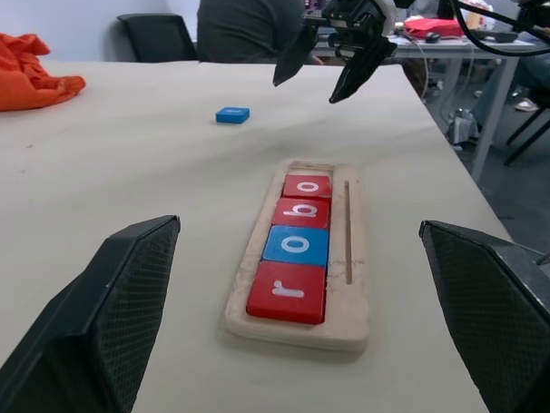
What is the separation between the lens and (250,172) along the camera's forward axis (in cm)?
29.1

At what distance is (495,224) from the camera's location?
0.742 ft

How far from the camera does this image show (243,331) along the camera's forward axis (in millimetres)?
146

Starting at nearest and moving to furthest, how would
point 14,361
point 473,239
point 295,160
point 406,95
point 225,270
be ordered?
1. point 14,361
2. point 473,239
3. point 225,270
4. point 295,160
5. point 406,95

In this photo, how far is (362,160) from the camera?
0.310 m

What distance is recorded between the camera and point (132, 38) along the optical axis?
113.3 centimetres

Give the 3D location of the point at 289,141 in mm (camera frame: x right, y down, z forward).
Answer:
(13, -63, 347)

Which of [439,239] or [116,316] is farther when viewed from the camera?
[439,239]

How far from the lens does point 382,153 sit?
0.321m

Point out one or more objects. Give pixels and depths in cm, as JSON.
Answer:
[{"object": "seated person", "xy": [249, 23], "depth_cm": 111.6}]

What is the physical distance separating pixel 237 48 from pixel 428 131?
0.962 meters

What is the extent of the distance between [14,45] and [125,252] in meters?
0.549

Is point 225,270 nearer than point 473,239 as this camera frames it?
No

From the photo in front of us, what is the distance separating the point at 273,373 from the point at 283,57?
328mm

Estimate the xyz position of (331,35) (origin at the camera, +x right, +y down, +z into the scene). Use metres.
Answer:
(0.053, -0.161, 0.334)

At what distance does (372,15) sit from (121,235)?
305 millimetres

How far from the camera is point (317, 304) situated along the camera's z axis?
14.9 cm

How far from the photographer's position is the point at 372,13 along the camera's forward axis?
30.2cm
